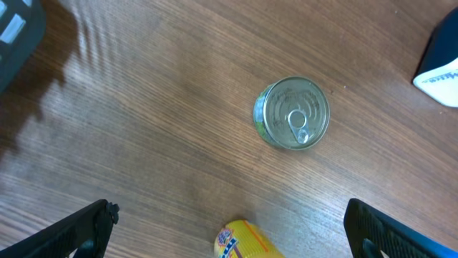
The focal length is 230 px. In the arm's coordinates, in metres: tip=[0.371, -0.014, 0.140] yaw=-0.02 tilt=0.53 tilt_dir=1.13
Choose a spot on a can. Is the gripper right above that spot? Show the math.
Can: pixel (291, 104)
Where the gripper would land: (193, 164)
Gap right in the image ≈ 0.097 m
Gap up in the image ≈ 0.064 m
Image right, in the arm's axes = (cos(yaw), sin(yaw)) = (cos(-0.02), sin(-0.02)) = (1.000, -0.020)
Image up, in the arm's axes = (-sin(yaw), cos(yaw)) = (0.020, 1.000)
Move = gap right * image right + gap up * image up = 0.097 * (1.000, -0.020) + 0.064 * (0.020, 1.000) = (0.098, 0.062) m
Goal = tip + move = (0.371, -0.014) + (0.098, 0.062) = (0.469, 0.048) m
Length of the move = sqrt(0.098^2 + 0.062^2) = 0.116 m
Lined up (within 0.02 m)? 0.116 >= 0.02, so no
